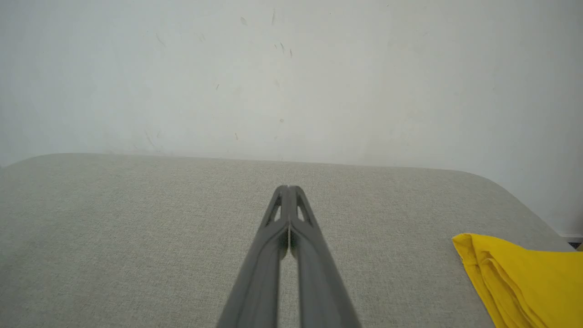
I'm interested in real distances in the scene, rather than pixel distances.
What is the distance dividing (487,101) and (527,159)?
195mm

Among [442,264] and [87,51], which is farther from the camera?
[87,51]

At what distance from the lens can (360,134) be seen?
0.545 metres

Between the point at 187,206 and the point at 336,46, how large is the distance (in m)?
0.408

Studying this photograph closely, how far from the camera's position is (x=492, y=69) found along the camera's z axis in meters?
0.433

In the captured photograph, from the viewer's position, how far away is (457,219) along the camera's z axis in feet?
0.971

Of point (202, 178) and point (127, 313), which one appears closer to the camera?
point (127, 313)

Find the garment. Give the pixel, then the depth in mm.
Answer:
[524, 278], 178 mm

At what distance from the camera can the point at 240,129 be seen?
58.4 centimetres

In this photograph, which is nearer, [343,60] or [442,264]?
[442,264]

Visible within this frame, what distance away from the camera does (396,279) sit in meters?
0.220

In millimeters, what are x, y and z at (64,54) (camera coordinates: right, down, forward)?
(-579, -281, 544)

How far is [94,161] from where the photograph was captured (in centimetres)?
47.8

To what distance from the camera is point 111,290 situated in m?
0.210

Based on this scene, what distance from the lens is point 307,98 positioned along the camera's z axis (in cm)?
52.0

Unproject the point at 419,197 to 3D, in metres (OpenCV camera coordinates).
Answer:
(0.196, 0.051, 0.339)

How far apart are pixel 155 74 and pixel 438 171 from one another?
66.1 centimetres

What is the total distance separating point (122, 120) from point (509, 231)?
0.863 metres
